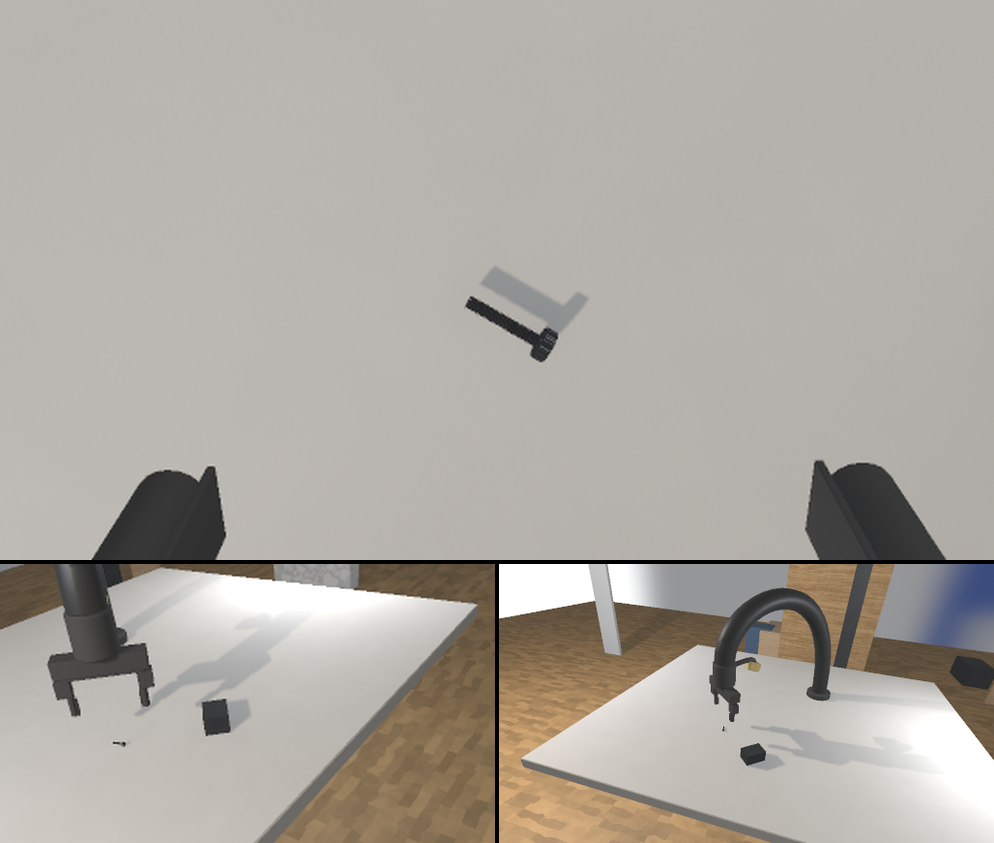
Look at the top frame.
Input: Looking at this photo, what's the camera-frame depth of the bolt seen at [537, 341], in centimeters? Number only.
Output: 19.4
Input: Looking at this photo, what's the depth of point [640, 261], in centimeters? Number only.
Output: 19.2
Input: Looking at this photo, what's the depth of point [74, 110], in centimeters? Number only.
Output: 18.8
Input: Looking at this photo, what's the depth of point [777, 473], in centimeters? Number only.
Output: 20.8
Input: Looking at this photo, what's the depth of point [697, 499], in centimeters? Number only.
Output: 21.1
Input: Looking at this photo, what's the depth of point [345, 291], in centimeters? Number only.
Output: 19.8
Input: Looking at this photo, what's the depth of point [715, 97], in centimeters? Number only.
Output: 18.0
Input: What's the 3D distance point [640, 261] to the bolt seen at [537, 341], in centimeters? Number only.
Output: 2.7
